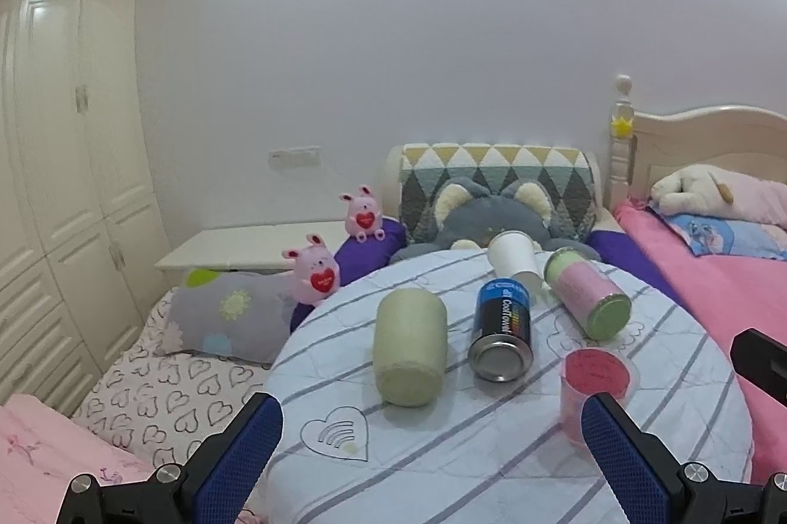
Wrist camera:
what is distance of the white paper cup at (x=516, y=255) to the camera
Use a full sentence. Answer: The white paper cup at (x=516, y=255) is at a depth of 48.4 cm.
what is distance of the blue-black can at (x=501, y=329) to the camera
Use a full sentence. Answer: The blue-black can at (x=501, y=329) is at a depth of 34.0 cm.
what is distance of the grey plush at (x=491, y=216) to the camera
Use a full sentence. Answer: The grey plush at (x=491, y=216) is at a depth of 103.7 cm.
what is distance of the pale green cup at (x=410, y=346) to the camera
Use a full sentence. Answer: The pale green cup at (x=410, y=346) is at a depth of 32.6 cm.
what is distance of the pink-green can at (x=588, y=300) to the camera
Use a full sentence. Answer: The pink-green can at (x=588, y=300) is at a depth of 38.8 cm.
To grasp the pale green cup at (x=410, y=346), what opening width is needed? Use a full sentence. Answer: Edge to edge, the pale green cup at (x=410, y=346) spans 7.2 cm.
